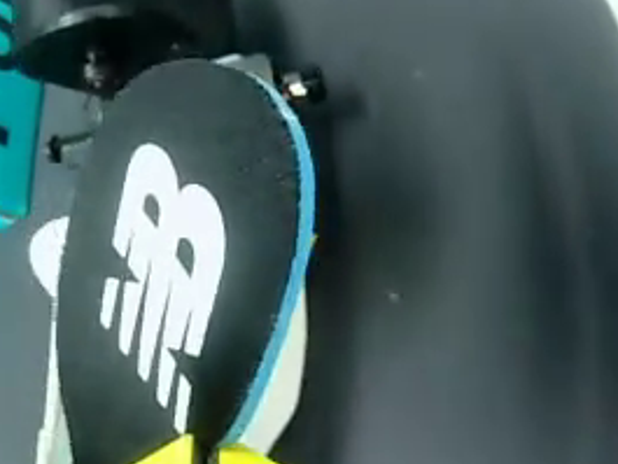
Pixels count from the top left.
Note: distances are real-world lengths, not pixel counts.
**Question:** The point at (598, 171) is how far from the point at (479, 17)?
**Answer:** 10.0 centimetres

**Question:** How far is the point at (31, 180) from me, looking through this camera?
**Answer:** 32.2 centimetres

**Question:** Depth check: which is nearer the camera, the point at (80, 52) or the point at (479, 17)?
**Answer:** the point at (80, 52)

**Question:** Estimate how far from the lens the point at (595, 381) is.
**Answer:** 18.5 centimetres

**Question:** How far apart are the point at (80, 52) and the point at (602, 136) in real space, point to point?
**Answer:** 23.3 centimetres

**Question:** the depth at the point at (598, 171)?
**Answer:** 20.3 centimetres

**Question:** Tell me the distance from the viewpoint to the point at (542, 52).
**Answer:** 22.2 centimetres

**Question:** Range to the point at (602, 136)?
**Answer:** 20.5 centimetres

